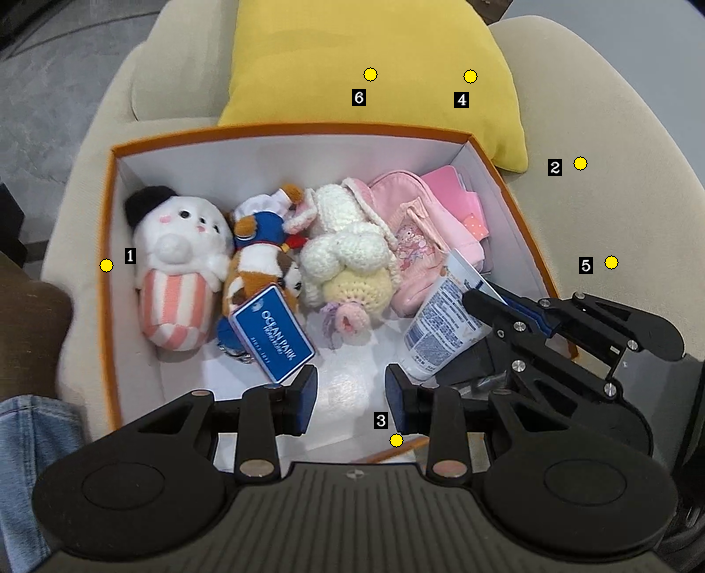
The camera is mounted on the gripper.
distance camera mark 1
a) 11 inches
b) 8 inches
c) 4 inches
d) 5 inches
d) 5 inches
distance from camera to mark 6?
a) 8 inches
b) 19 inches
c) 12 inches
c) 12 inches
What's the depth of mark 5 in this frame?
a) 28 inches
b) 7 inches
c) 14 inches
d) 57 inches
c) 14 inches
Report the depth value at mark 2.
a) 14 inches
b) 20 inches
a) 14 inches
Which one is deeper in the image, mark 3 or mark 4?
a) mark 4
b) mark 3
a) mark 4
